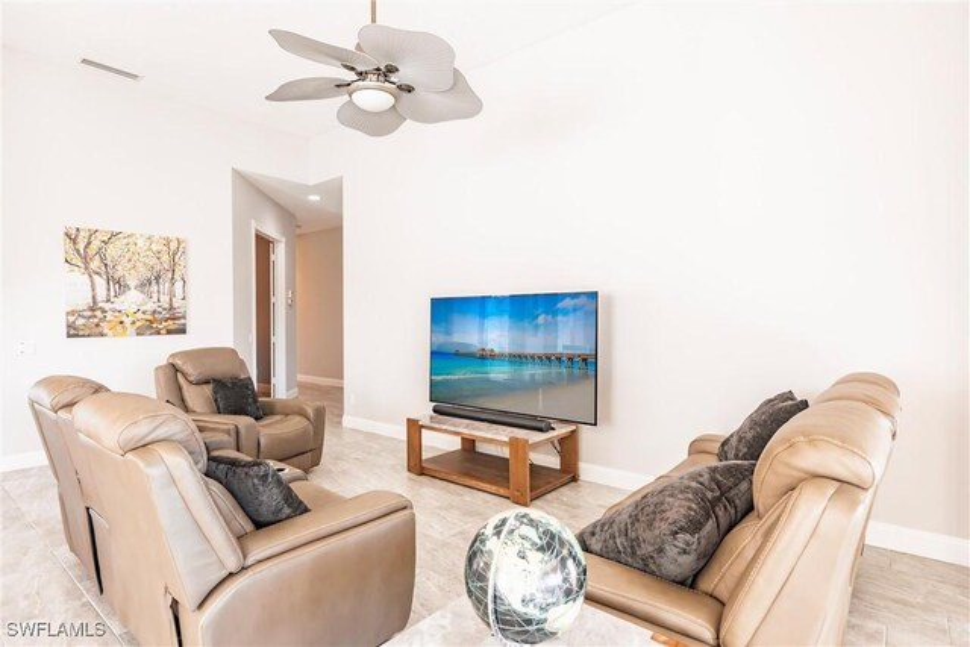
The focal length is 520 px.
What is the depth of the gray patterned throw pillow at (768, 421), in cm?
222.6
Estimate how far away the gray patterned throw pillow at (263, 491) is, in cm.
165.7
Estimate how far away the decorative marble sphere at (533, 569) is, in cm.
97.4
